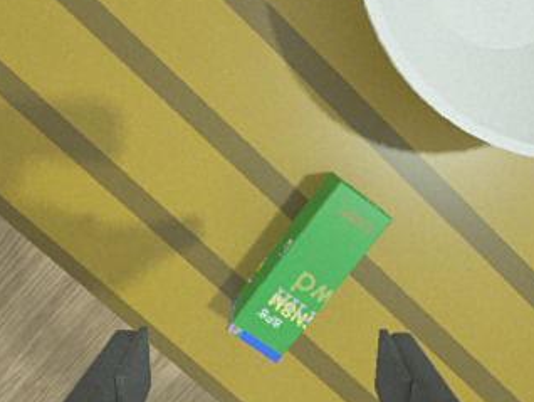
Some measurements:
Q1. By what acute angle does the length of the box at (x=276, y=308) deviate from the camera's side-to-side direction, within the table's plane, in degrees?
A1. 54 degrees

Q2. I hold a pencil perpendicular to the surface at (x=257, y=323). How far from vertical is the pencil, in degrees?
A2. 0 degrees

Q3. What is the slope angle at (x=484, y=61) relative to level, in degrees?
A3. 47 degrees

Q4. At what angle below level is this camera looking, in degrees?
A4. 80 degrees

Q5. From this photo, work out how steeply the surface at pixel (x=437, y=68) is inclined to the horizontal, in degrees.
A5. 55 degrees

